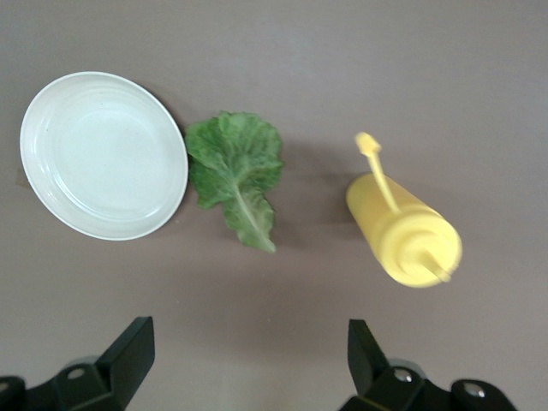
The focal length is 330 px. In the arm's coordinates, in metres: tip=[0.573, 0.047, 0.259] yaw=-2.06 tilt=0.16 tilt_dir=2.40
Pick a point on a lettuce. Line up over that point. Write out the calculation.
Lettuce: pixel (238, 171)
Spot straight below the gripper: (273, 198)
Gap right in the picture ≈ -0.039 m
Gap up in the picture ≈ 0.038 m
Picture right, in the arm's axes = (cos(yaw), sin(yaw)) = (cos(-2.06), sin(-2.06)) = (-0.470, -0.883)
Picture up, in the arm's axes = (-sin(yaw), cos(yaw)) = (0.883, -0.470)
Move = gap right * picture right + gap up * picture up = -0.039 * (-0.470, -0.883) + 0.038 * (0.883, -0.470) = (0.052, 0.017) m
Goal = tip + move = (0.573, 0.047) + (0.052, 0.017) = (0.625, 0.064) m
Distance to move = sqrt(0.052^2 + 0.017^2) = 0.055 m
Lined up already (within 0.02 m)? 0.055 >= 0.02, so no
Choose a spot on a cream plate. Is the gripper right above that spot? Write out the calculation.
Cream plate: pixel (104, 154)
Spot straight below the gripper: (273, 198)
Gap right in the picture ≈ -0.207 m
Gap up in the picture ≈ 0.059 m
Picture right, in the arm's axes = (cos(yaw), sin(yaw)) = (cos(-2.06), sin(-2.06)) = (-0.470, -0.883)
Picture up, in the arm's axes = (-sin(yaw), cos(yaw)) = (0.883, -0.470)
Move = gap right * picture right + gap up * picture up = -0.207 * (-0.470, -0.883) + 0.059 * (0.883, -0.470) = (0.149, 0.155) m
Goal = tip + move = (0.573, 0.047) + (0.149, 0.155) = (0.722, 0.202) m
Distance to move = sqrt(0.149^2 + 0.155^2) = 0.215 m
Lined up (within 0.02 m)? 0.215 >= 0.02, so no
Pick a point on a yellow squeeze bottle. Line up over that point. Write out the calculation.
Yellow squeeze bottle: pixel (407, 235)
Spot straight below the gripper: (273, 198)
Gap right in the picture ≈ 0.108 m
Gap up in the picture ≈ 0.012 m (as if seen from straight overhead; perspective puts the point's pixel below the landing spot)
Picture right, in the arm's axes = (cos(yaw), sin(yaw)) = (cos(-2.06), sin(-2.06)) = (-0.470, -0.883)
Picture up, in the arm's axes = (-sin(yaw), cos(yaw)) = (0.883, -0.470)
Move = gap right * picture right + gap up * picture up = 0.108 * (-0.470, -0.883) + 0.012 * (0.883, -0.470) = (-0.040, -0.101) m
Goal = tip + move = (0.573, 0.047) + (-0.040, -0.101) = (0.533, -0.054) m
Distance to move = sqrt((-0.040)^2 + (-0.101)^2) = 0.109 m
Lined up already (within 0.02 m)? 0.109 >= 0.02, so no
